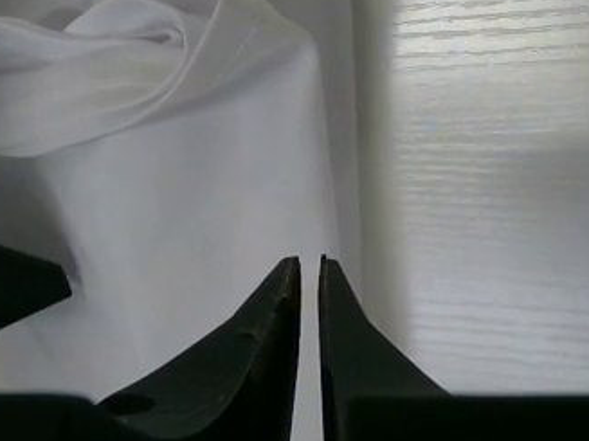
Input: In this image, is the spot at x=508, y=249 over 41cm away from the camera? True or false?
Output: false
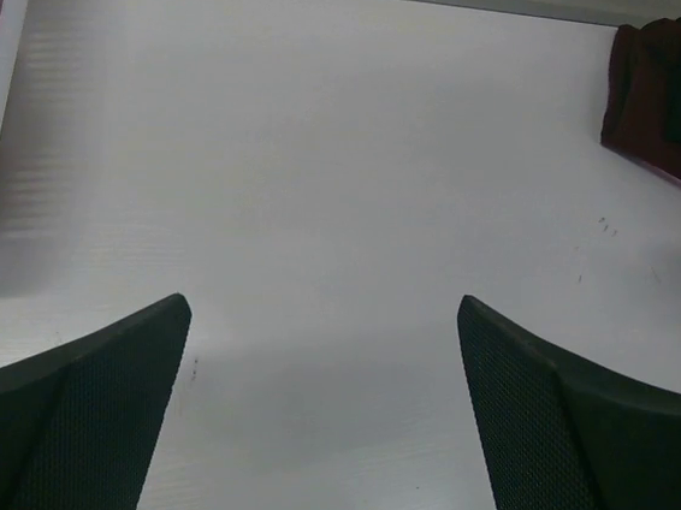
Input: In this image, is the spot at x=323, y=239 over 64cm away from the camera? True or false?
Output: false
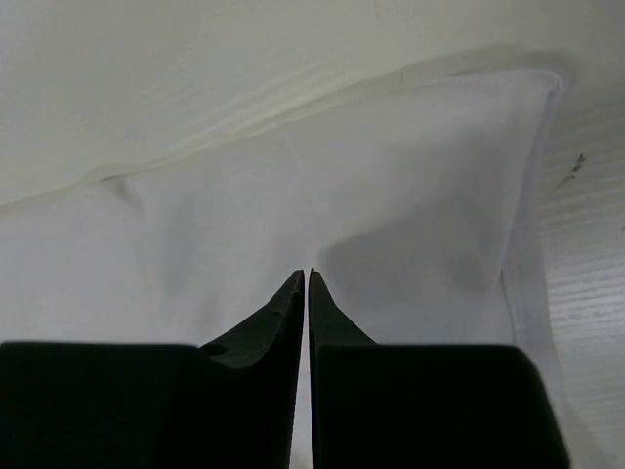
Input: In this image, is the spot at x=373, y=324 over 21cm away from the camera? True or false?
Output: false
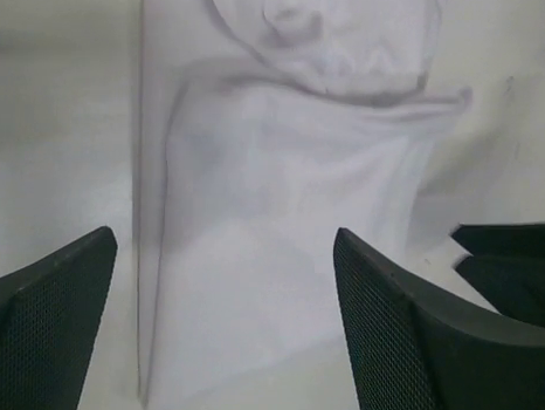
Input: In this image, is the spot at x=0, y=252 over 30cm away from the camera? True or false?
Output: false
